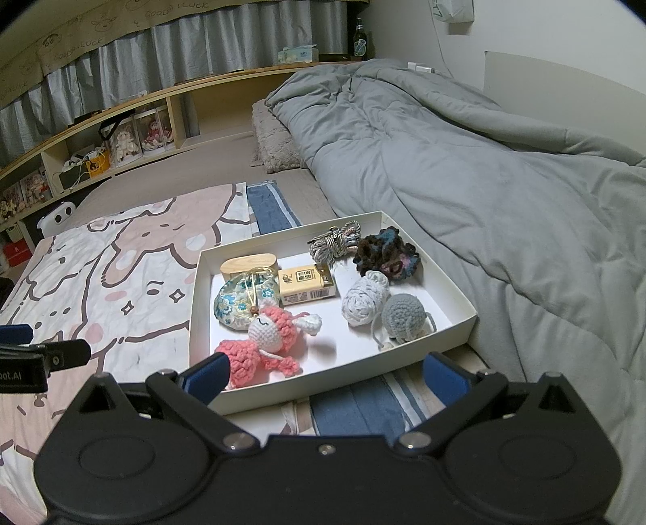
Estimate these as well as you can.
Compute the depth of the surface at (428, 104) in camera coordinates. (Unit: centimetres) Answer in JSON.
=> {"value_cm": 69.7}
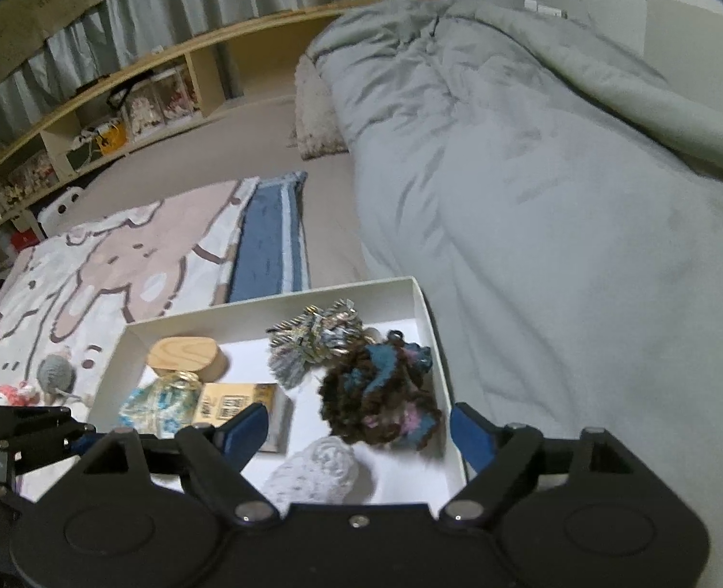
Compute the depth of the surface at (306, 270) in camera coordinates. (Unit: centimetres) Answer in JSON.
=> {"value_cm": 44.8}
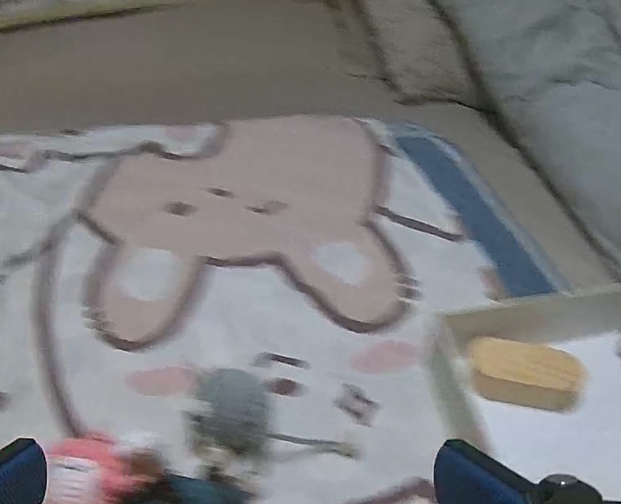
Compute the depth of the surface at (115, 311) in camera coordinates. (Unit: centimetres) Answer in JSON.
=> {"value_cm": 45.5}
